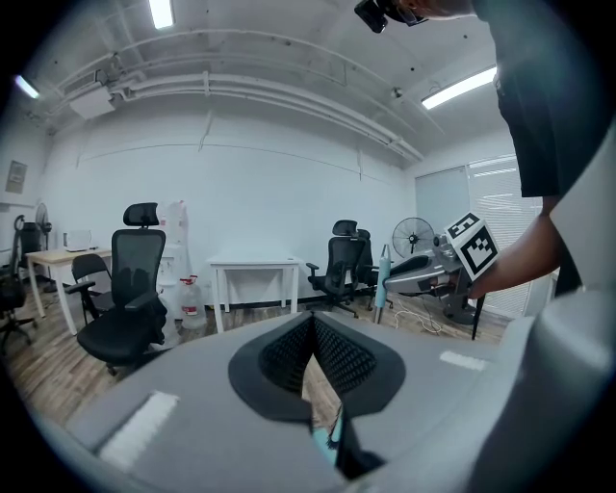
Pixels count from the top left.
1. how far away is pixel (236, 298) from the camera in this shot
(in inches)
66.8 in.
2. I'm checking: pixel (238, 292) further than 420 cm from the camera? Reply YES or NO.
NO.
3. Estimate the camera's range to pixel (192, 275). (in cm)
133.7 cm.
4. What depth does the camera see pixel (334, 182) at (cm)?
211.9 cm.
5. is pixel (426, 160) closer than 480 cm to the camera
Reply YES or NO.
YES.
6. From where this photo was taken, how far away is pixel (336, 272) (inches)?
62.7 in.
